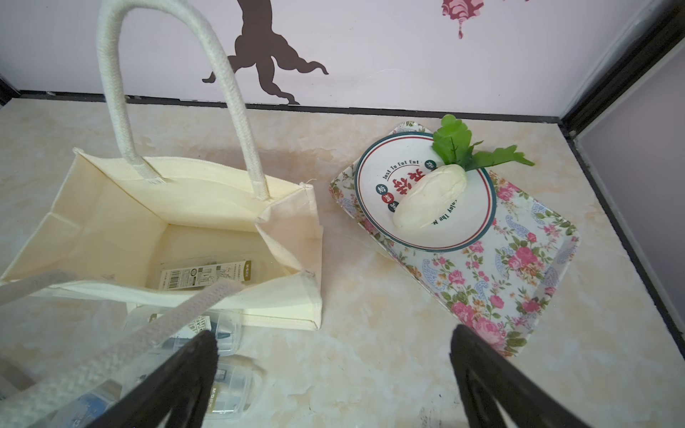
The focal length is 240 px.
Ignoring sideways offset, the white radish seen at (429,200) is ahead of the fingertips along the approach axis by 218 millimetres.
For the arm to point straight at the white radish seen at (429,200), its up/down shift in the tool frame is 44 millimetres down.
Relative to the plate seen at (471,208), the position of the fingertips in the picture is lower.
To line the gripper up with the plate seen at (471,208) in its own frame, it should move 195 millimetres right and 68 millimetres down.
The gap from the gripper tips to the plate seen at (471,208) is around 320 millimetres.
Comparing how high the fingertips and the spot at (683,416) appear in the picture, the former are higher.
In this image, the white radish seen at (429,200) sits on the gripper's right.
